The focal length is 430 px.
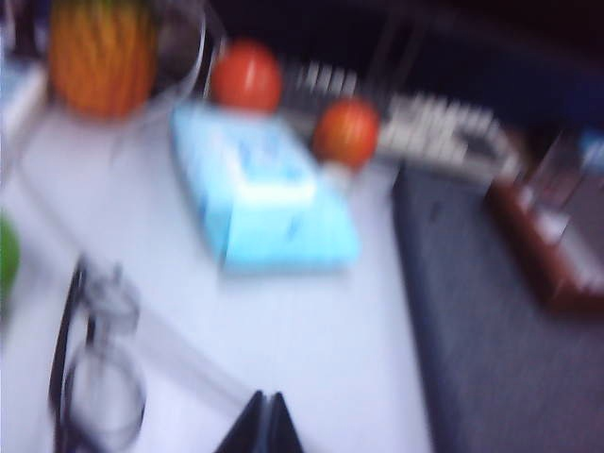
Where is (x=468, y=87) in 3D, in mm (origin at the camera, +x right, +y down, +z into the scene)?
(259, -230, 704)

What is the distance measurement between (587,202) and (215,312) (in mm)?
405

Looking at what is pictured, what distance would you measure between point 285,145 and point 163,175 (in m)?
0.123

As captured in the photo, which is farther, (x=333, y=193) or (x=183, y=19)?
(x=183, y=19)

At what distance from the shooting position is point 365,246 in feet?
1.360

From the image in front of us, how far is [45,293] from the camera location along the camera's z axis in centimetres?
27.5

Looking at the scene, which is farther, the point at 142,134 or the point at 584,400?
the point at 142,134

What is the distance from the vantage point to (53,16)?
1.302 feet

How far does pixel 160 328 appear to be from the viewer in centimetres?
27.8

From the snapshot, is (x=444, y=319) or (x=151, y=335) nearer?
(x=151, y=335)

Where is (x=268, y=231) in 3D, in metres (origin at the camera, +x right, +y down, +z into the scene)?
(-0.032, 0.003, 0.328)

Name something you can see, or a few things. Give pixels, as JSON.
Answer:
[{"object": "glasses case", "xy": [552, 249]}]

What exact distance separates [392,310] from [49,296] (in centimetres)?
24.8

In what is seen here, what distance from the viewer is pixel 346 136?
0.469m

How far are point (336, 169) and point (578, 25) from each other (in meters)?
0.366

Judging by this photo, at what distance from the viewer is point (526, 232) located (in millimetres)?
404

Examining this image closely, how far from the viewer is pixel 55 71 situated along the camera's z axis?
420mm

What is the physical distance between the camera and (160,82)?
0.517 meters
